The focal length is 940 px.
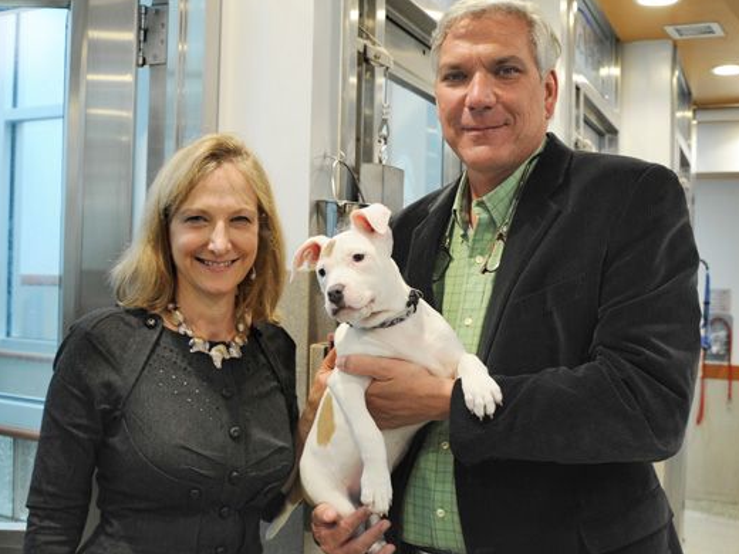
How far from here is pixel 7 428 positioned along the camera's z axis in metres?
2.11

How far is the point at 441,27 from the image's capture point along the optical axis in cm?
153

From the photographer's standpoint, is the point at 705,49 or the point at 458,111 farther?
the point at 705,49

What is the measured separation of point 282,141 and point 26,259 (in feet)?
2.09

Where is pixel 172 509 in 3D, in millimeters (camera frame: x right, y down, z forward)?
(-316, 373, 1494)

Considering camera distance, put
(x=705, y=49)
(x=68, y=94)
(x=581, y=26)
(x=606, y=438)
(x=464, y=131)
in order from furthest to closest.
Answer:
1. (x=705, y=49)
2. (x=581, y=26)
3. (x=68, y=94)
4. (x=464, y=131)
5. (x=606, y=438)

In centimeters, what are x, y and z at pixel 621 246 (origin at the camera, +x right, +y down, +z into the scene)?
(36, -4, 135)

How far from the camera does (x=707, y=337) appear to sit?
7242 mm

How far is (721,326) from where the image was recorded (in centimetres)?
730

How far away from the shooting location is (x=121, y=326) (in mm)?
1558

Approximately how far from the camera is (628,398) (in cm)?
127

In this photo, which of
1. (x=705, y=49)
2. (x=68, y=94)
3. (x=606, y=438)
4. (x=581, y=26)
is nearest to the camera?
(x=606, y=438)

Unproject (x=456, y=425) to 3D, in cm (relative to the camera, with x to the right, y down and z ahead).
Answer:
(12, 21, 131)

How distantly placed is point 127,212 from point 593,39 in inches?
121

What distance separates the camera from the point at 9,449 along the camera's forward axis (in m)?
2.13

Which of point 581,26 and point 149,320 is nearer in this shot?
point 149,320

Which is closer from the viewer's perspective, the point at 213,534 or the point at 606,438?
the point at 606,438

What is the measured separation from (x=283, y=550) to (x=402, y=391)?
2.82ft

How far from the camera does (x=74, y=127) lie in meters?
2.10

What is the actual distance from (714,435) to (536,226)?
6.50m

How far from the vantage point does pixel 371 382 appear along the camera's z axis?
1414 mm

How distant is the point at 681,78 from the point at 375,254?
15.8 feet

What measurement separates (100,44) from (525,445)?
4.49ft
